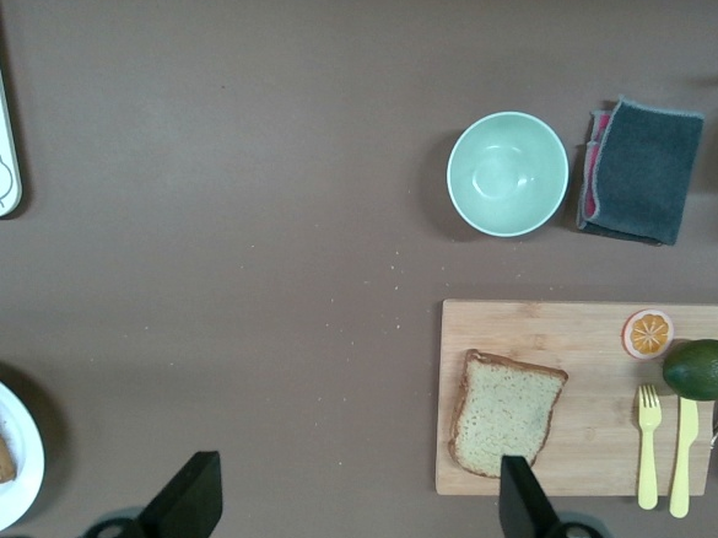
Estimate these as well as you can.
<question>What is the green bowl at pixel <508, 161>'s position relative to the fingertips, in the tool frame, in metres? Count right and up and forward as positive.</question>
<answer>(0.133, 0.158, 0.354)</answer>
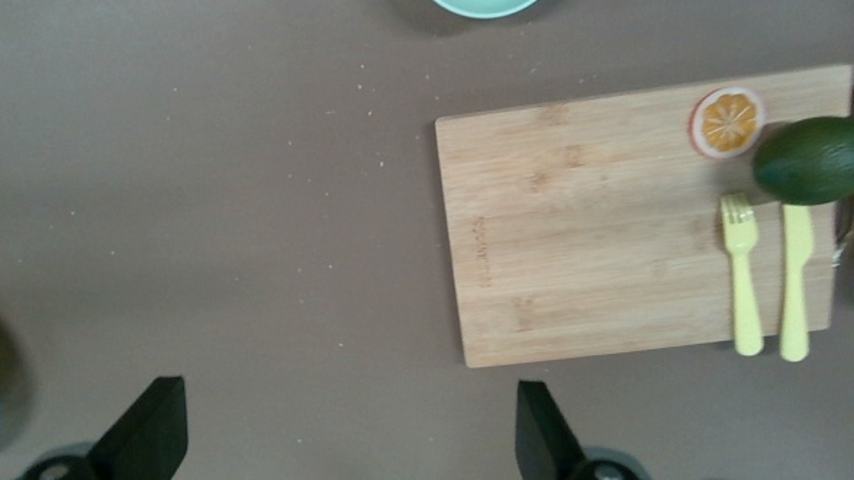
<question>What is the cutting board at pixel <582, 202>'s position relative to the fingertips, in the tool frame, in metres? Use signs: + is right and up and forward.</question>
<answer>(0.173, 0.013, 0.311)</answer>
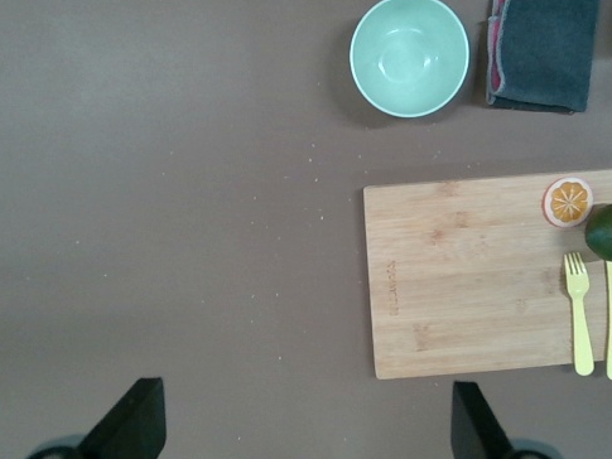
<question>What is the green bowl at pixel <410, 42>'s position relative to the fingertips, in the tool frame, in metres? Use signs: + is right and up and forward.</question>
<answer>(0.084, 0.202, 0.380)</answer>
